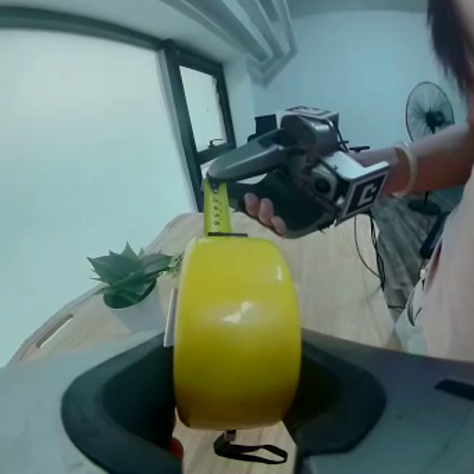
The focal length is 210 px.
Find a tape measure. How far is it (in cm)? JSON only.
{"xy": [237, 330], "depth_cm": 6.6}
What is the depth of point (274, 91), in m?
2.438
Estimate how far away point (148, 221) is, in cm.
120.7
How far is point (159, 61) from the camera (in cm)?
114.5
